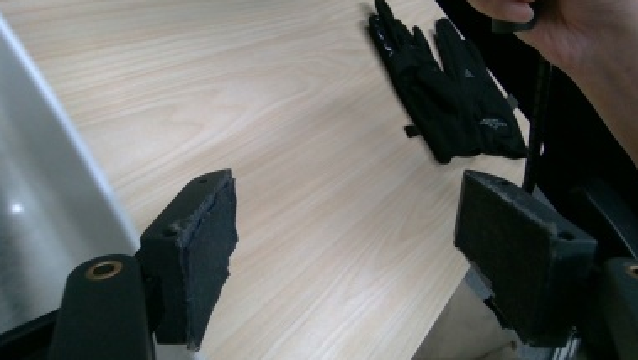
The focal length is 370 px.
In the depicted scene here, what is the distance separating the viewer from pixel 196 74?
11.23 inches

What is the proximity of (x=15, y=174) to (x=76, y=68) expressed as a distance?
87mm

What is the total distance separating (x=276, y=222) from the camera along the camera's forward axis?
0.893 ft

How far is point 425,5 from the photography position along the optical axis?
52.6 cm

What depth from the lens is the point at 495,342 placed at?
0.45m

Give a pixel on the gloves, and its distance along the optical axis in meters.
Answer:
(450, 96), 0.425 meters

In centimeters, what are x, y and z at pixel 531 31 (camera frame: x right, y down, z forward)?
(13.4, -9.4, 22.8)

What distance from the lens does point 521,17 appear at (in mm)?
214

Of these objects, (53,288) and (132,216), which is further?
(132,216)

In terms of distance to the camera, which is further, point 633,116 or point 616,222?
point 616,222

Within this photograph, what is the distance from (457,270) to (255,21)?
0.30 m

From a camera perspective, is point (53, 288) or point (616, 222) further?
point (616, 222)

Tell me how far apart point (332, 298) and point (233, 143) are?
0.14 metres

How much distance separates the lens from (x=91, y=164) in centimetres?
13.4

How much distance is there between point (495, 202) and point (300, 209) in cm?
21.1

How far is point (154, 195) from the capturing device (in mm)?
234

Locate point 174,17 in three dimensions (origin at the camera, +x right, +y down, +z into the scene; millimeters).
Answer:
(-120, -134, 296)

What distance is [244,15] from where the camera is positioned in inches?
13.26
